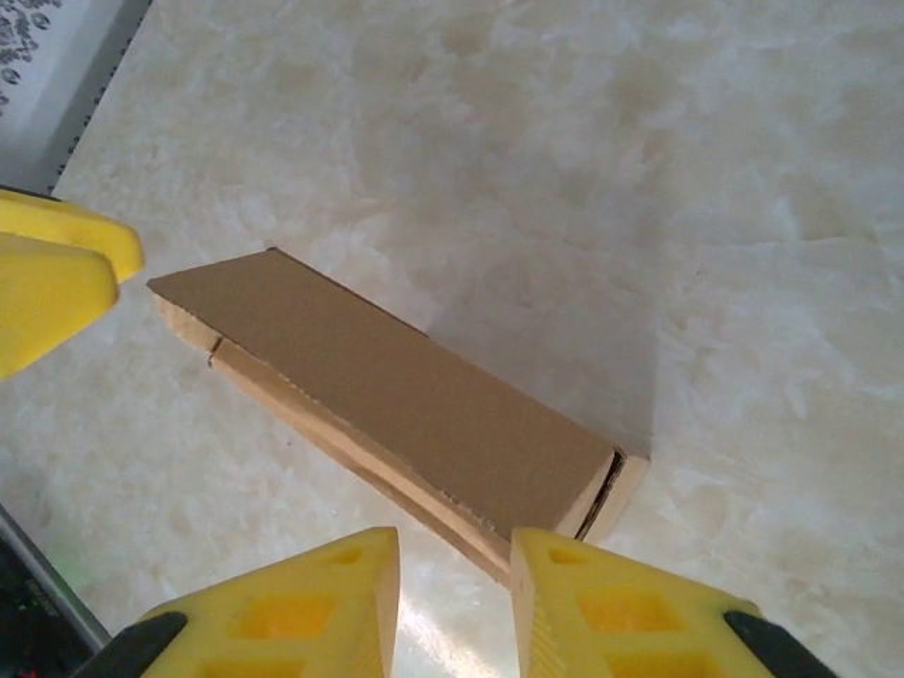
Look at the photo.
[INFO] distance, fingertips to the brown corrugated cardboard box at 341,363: 9.3 cm
